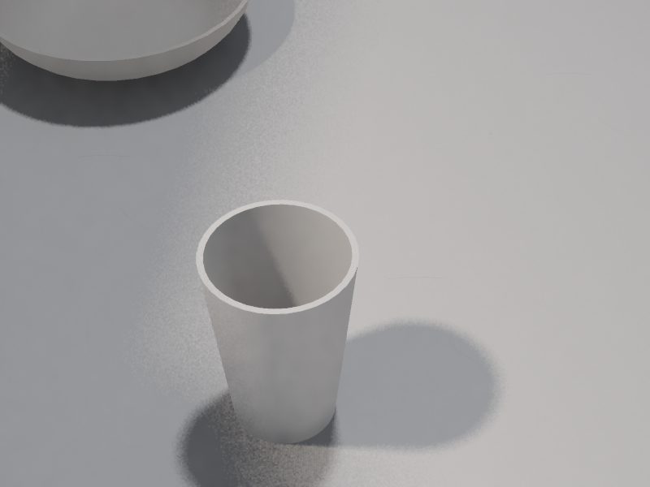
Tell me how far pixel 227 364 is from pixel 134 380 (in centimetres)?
7.8

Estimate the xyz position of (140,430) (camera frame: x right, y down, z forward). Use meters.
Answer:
(-0.089, 0.091, 0.648)

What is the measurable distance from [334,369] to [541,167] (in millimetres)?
233

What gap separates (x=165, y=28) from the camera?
88.3cm

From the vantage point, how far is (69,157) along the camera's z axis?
79.6 centimetres

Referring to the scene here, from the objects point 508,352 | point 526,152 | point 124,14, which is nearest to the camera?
point 508,352

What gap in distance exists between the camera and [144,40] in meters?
0.874

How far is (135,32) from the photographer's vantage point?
0.880 metres

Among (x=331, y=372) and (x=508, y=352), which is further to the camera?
(x=508, y=352)

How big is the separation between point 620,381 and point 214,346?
20.5cm

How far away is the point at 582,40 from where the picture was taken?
87.5 cm

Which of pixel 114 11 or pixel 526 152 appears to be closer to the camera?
pixel 526 152

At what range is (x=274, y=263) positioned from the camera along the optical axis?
0.632m

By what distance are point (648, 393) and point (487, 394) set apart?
0.079 metres

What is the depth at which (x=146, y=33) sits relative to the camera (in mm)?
879

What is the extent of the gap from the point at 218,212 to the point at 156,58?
0.108 metres

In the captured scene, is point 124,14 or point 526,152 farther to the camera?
point 124,14

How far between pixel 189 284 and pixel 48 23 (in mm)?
261

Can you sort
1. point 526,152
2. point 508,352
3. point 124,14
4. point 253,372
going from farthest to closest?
1. point 124,14
2. point 526,152
3. point 508,352
4. point 253,372

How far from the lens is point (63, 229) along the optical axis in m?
0.751

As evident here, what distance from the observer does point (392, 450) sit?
638 mm

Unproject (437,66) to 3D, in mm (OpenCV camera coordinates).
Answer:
(72, -114, 857)

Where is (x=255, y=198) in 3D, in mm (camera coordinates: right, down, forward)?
(-40, -26, 767)
